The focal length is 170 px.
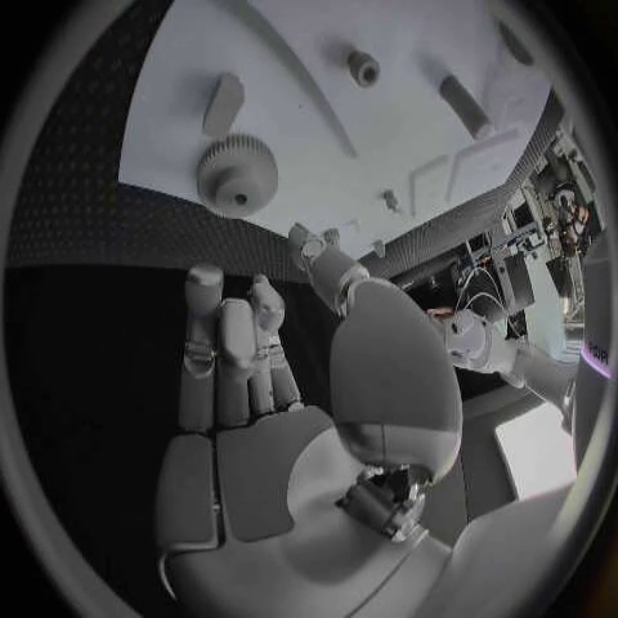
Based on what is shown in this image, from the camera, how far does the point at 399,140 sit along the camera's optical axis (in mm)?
107

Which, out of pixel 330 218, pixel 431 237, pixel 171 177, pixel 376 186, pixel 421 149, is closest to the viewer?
pixel 171 177

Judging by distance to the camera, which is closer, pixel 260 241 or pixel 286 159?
pixel 286 159

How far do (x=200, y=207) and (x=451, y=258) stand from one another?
1.71m

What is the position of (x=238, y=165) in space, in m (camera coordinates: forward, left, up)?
(0.090, 0.041, 0.071)

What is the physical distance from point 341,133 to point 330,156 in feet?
0.07

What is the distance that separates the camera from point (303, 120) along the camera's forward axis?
8.8 centimetres

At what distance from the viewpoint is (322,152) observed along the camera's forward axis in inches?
4.52

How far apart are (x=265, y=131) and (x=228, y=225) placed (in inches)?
3.80

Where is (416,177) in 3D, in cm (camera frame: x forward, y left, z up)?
(15.1, -12.7, 11.9)

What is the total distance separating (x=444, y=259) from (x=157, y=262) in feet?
5.78

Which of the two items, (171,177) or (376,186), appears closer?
(171,177)

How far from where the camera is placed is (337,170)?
13.5 cm

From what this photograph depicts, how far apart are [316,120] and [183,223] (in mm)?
136

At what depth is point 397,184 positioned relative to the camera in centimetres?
16.6

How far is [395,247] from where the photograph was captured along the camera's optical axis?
1.259ft

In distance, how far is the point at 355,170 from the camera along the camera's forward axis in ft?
0.46

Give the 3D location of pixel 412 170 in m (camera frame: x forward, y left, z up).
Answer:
(0.146, -0.119, 0.121)

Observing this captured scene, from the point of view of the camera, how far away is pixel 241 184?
3.79 inches

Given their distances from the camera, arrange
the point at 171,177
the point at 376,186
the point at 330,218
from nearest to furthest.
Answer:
the point at 171,177, the point at 376,186, the point at 330,218

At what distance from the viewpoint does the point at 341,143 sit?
0.11 metres

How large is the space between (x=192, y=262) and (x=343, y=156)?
0.647 ft

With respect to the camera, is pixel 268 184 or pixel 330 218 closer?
pixel 268 184
